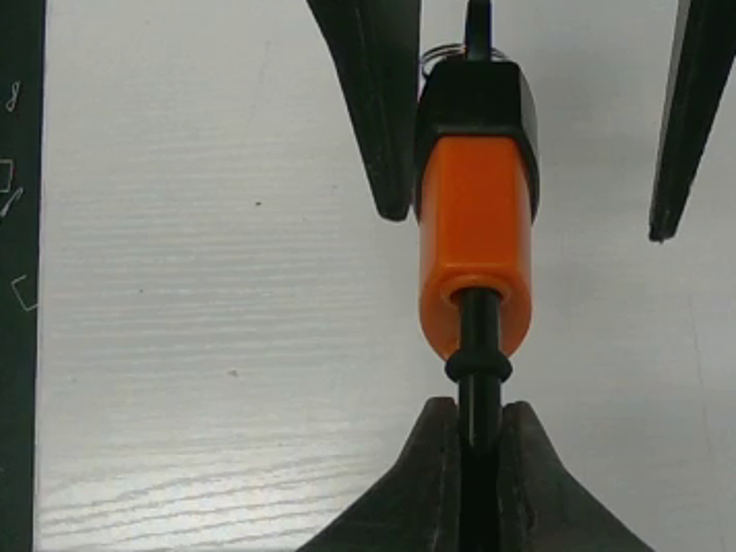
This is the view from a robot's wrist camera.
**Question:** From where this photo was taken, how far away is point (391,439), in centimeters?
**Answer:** 28.8 centimeters.

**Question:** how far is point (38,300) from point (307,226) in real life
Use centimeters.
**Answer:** 9.9 centimeters.

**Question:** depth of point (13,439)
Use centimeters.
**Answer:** 30.9 centimeters.

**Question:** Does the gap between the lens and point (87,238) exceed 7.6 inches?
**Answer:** Yep.

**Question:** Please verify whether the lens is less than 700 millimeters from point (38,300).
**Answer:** Yep.

